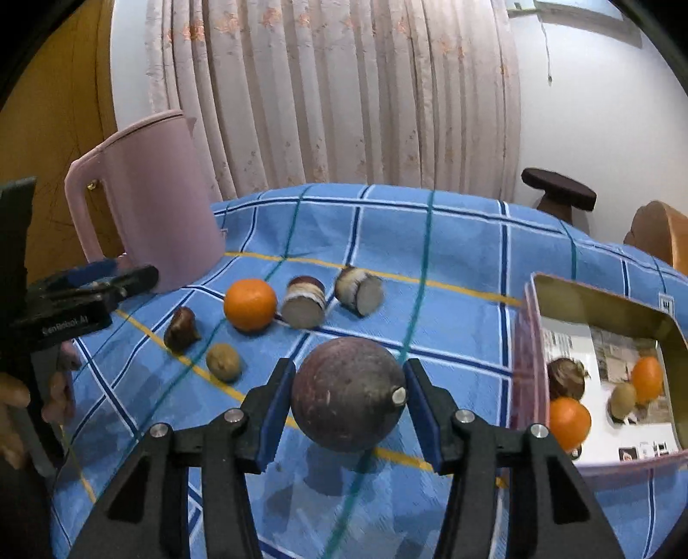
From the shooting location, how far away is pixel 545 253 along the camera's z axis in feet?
0.645

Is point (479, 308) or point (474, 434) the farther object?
point (479, 308)

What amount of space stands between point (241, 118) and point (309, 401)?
94.7 centimetres

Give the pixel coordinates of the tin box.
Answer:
[602,301]

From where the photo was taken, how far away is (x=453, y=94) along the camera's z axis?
1.090m

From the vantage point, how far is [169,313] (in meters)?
0.239

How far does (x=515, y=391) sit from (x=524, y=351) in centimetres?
2.7

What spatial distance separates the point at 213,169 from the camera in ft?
2.344

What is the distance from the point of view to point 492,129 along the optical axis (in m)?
1.377

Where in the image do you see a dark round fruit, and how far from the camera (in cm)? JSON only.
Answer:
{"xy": [347, 394], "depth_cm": 8.9}

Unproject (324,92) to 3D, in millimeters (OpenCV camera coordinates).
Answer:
(-90, -830, 842)

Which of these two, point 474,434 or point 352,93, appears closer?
point 474,434

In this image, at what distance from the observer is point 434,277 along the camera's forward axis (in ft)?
0.786

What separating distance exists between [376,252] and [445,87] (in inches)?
57.45

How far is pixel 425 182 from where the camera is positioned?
127.1 centimetres

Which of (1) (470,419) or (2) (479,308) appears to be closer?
(1) (470,419)

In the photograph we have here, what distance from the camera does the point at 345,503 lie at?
10.7 cm

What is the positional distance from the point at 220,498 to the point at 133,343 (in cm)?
25.3

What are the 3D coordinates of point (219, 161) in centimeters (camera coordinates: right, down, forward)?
(-42.4, -45.0, 72.7)

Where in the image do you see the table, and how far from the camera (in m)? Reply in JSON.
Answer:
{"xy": [452, 267], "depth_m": 0.235}
